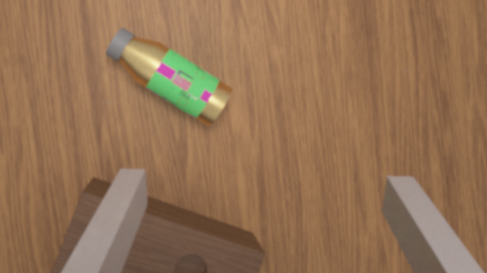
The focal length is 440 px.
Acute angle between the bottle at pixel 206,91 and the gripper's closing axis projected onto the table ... 31 degrees
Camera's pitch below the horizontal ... 77 degrees
